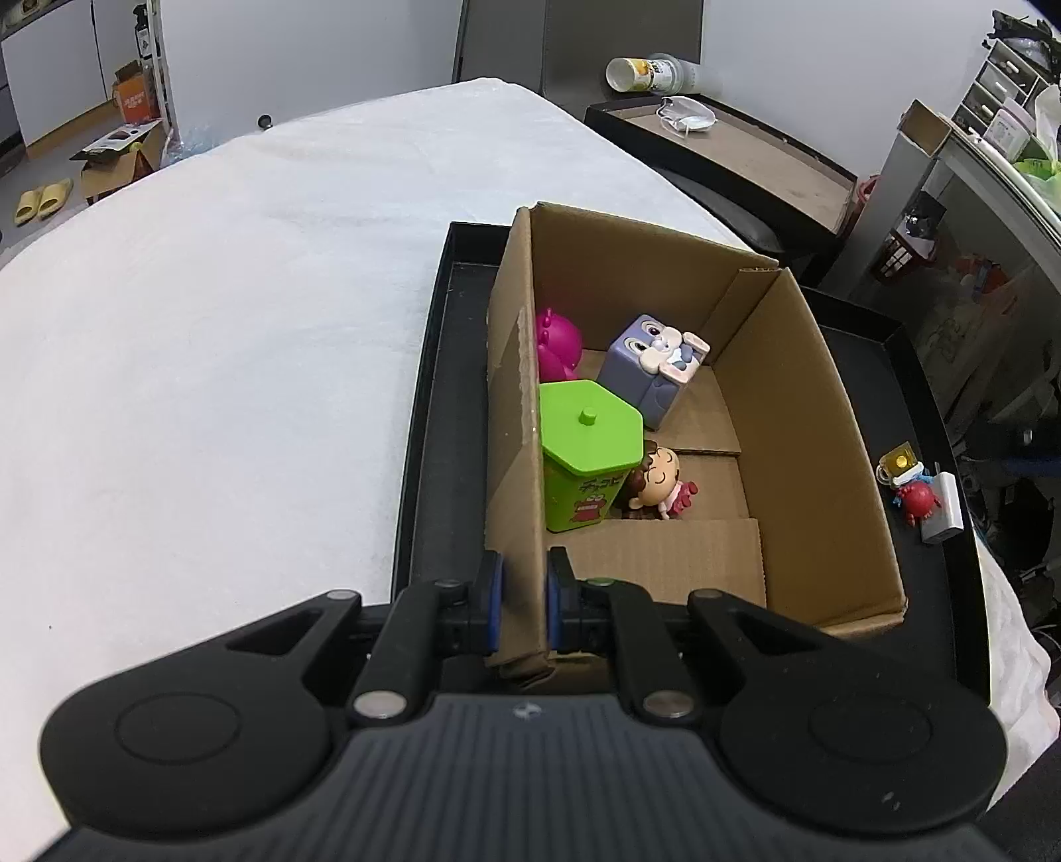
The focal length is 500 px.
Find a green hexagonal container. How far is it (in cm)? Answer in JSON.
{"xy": [587, 451], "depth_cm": 19.3}
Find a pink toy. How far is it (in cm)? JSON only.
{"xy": [558, 342], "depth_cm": 23.8}
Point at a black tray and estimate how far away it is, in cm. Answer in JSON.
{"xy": [438, 372], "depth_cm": 28.2}
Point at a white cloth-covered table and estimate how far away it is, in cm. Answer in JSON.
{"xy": [233, 299], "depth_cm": 29.1}
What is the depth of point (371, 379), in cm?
27.5
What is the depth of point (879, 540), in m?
0.16
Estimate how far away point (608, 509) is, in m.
0.22
